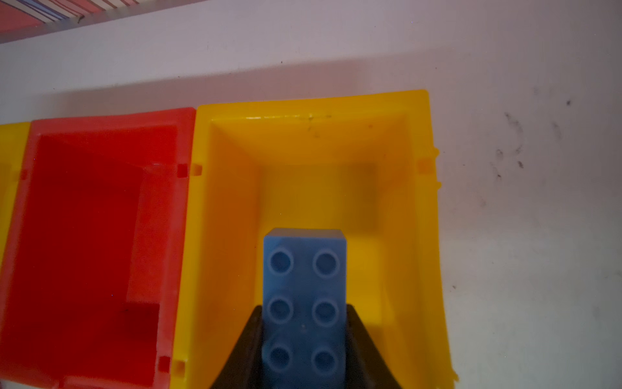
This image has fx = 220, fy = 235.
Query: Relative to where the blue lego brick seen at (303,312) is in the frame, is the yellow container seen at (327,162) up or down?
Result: up
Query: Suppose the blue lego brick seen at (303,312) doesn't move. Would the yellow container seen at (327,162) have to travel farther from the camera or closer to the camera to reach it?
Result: closer
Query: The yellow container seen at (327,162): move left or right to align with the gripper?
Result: left
